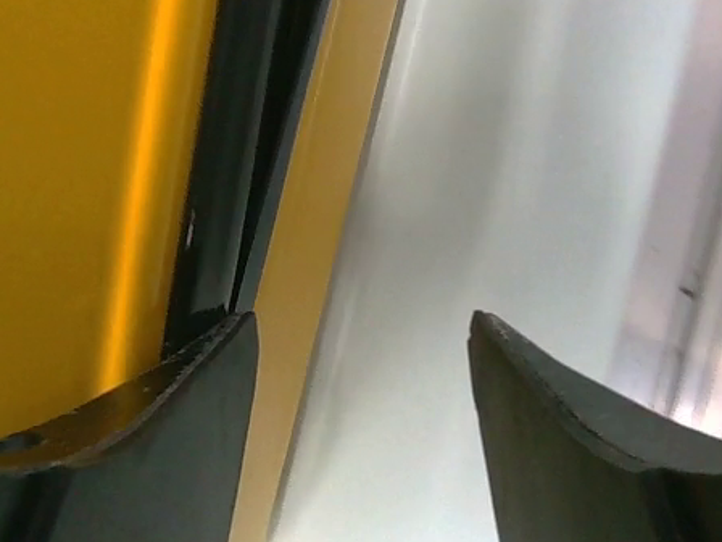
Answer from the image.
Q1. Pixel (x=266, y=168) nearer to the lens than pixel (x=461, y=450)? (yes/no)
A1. yes

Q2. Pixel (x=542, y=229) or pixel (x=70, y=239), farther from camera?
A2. pixel (x=542, y=229)

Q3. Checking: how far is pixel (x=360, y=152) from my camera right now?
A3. 235 millimeters

